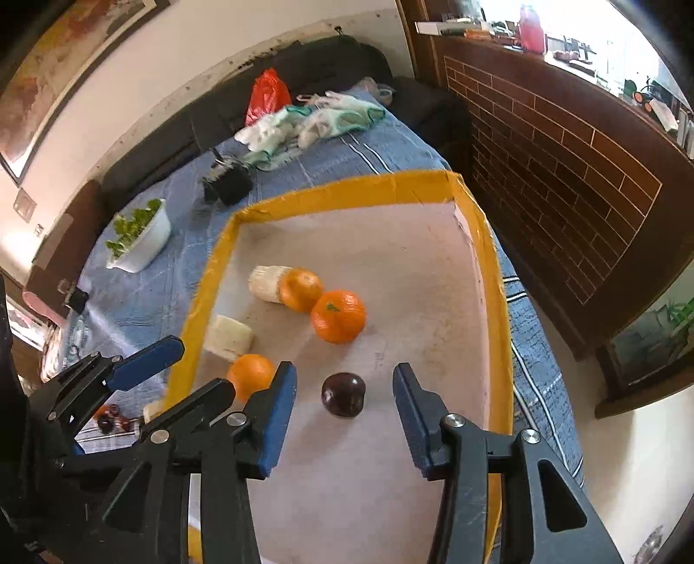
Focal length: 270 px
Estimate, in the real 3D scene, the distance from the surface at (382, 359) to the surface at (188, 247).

31.2 centimeters

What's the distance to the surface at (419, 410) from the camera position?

8.3 centimeters

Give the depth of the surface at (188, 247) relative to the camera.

33.0 centimeters

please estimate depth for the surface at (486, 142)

76.5 centimeters

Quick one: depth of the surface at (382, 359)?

17.5 centimeters

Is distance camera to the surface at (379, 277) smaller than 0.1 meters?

no

